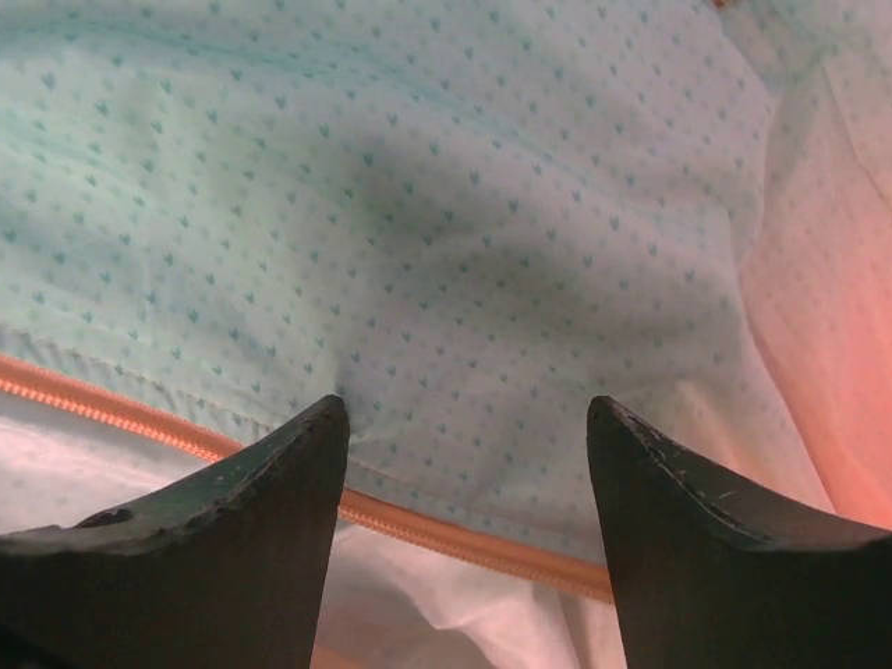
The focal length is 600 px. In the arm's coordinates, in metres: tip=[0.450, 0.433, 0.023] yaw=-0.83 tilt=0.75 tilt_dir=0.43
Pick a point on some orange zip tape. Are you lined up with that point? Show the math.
Orange zip tape: pixel (81, 397)
Where the gripper would land if it went straight down: (458, 400)
Gap right in the picture ≈ -0.086 m
Gap up in the picture ≈ 0.008 m
Picture right, in the arm's axes = (cos(yaw), sin(yaw)) = (cos(-0.83), sin(-0.83)) = (0.675, -0.738)
Picture up, in the arm's axes = (-sin(yaw), cos(yaw)) = (0.738, 0.675)
Move = gap right × picture right + gap up × picture up = -0.086 × (0.675, -0.738) + 0.008 × (0.738, 0.675) = (-0.052, 0.069) m
Target = tip + move = (0.450, 0.433) + (-0.052, 0.069) = (0.398, 0.502) m
Distance to move = √((-0.052)² + 0.069²) = 0.086 m
Lined up (within 0.02 m)? 0.086 ≥ 0.02, so no
